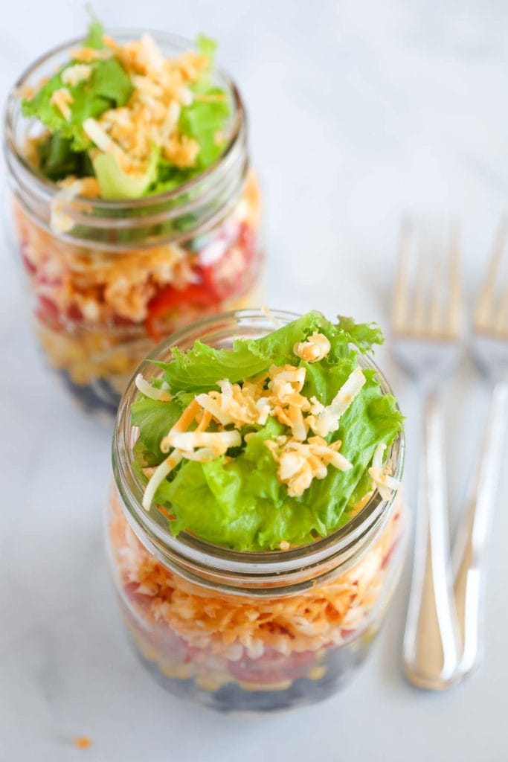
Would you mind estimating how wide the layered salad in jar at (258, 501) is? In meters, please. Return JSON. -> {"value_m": 0.076}
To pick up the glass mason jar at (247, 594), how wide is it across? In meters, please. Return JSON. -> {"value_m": 0.088}
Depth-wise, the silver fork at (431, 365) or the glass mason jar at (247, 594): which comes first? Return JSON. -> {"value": "glass mason jar"}
